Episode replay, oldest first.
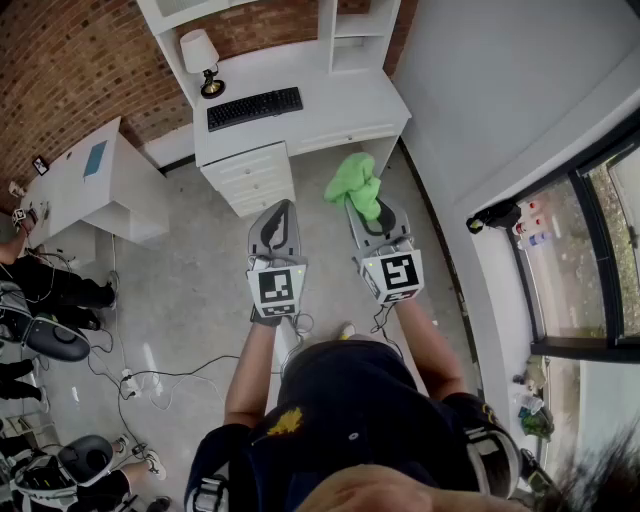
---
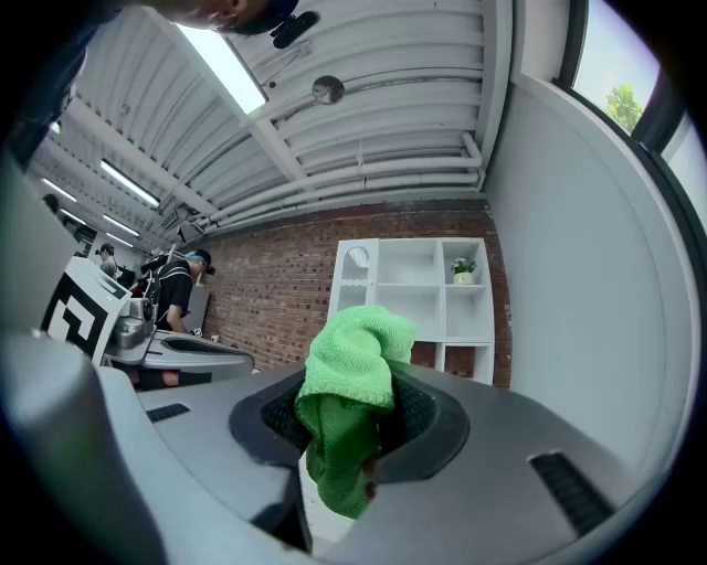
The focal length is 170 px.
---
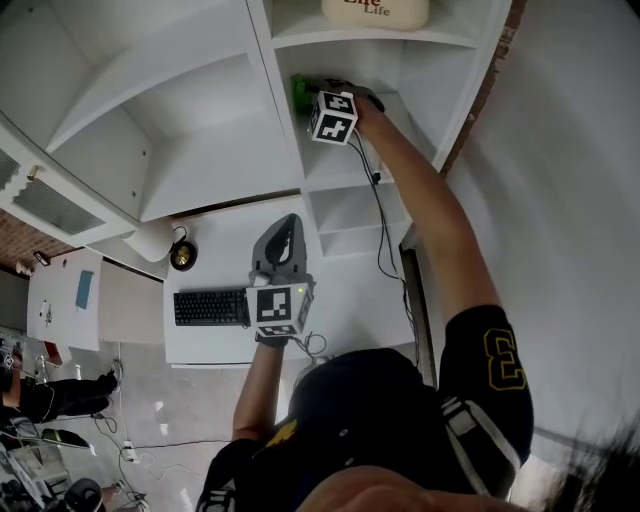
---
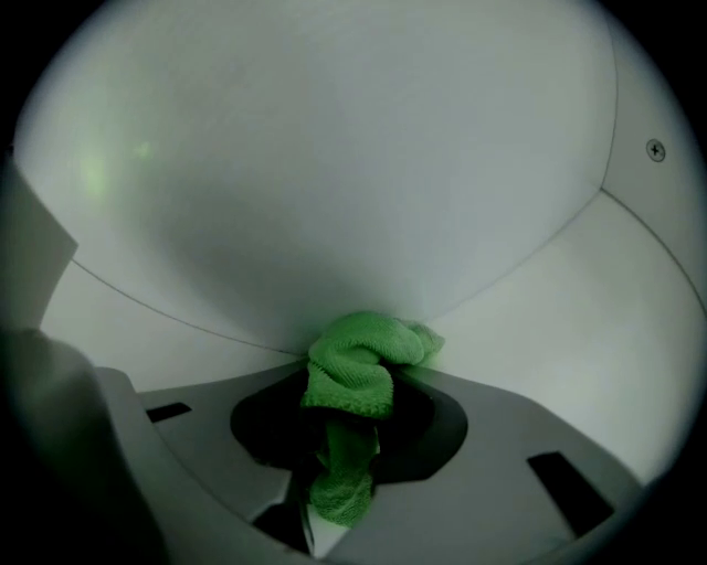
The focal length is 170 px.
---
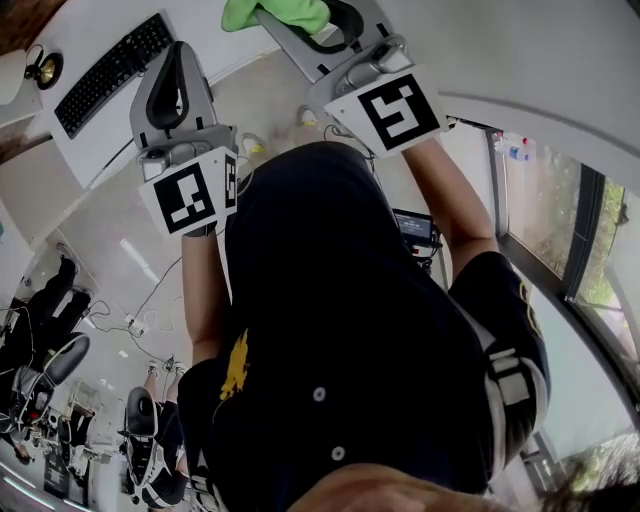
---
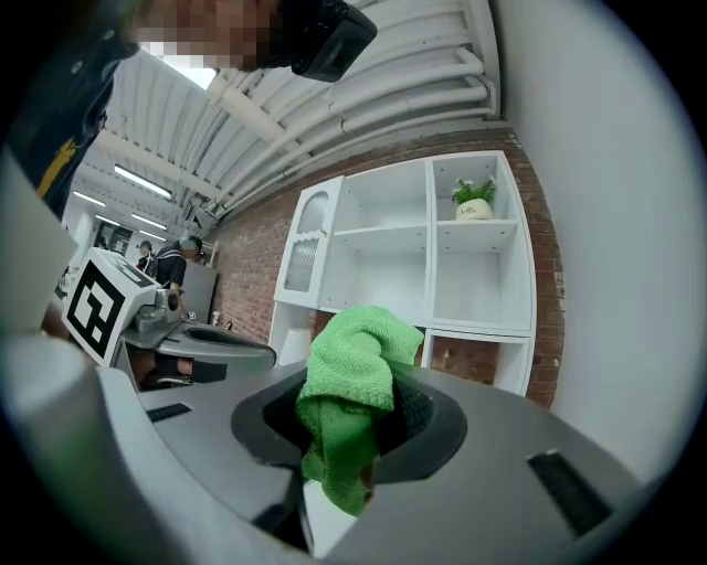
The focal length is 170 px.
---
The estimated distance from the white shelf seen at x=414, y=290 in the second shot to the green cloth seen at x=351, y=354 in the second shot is 1.07 m.
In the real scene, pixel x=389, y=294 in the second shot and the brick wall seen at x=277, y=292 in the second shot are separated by 1.12 m, point to point.
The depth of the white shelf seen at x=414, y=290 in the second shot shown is 1.07 m.
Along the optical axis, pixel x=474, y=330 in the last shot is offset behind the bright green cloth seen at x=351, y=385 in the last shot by 0.30 m.
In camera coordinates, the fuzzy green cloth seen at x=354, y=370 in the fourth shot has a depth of 0.08 m.
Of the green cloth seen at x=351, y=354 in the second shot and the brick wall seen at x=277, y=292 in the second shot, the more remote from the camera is the brick wall.
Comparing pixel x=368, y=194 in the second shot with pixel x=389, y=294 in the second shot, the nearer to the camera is pixel x=389, y=294 in the second shot.
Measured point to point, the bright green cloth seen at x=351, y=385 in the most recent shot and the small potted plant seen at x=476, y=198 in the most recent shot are 0.63 m apart.
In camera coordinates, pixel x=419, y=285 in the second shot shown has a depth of 0.96 m.
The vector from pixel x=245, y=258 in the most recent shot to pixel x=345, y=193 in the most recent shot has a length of 1.55 m.
